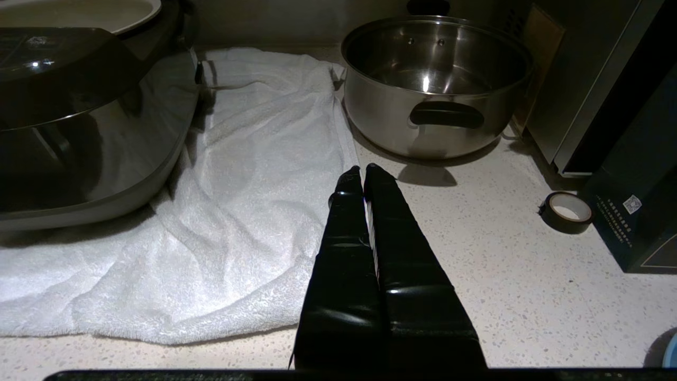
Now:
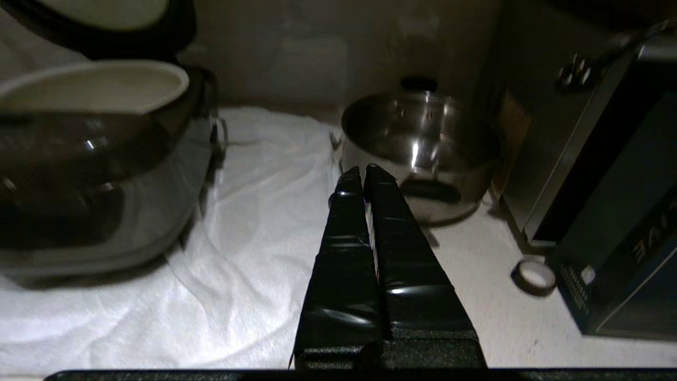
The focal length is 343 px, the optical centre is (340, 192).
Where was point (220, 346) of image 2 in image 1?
[216, 298]
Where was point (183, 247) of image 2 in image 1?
[171, 196]
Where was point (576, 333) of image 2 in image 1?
[617, 270]
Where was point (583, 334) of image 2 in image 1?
[625, 271]
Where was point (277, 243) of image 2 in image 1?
[276, 188]
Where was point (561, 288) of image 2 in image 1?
[597, 223]
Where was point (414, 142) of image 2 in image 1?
[425, 74]
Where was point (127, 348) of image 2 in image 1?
[113, 303]
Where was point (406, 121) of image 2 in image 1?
[415, 50]
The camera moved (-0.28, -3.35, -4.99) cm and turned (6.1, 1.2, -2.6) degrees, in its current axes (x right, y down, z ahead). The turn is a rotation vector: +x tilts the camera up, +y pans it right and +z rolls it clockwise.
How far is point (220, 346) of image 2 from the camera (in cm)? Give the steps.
Match in image 1: (216, 298)
Lens distortion: small
Corrected for the turn = (216, 298) rotated by (-6.1, -1.2, 2.6) degrees = (197, 334)
Shift in x = 197 - 220 = -23 px
Pixels from centre = 197 - 340 = -143 px
Depth = (focal length * move right - pixels from centre * move ahead) / shift = (343 * (-0.28) - (-143) * (-4.99)) / (-23) = (-96.04 - 713.57) / (-23) = -809.61 / (-23) = 35.2 cm
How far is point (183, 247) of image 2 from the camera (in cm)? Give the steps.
Match in image 1: (171, 196)
Lens distortion: small
Corrected for the turn = (171, 196) rotated by (-6.1, -1.2, 2.6) degrees = (160, 225)
Shift in x = 160 - 183 = -23 px
Pixels from centre = 160 - 340 = -180 px
Depth = (focal length * move right - pixels from centre * move ahead) / shift = (343 * (-0.28) - (-180) * (-4.99)) / (-23) = (-96.04 - 898.2) / (-23) = -994.24 / (-23) = 43.2 cm
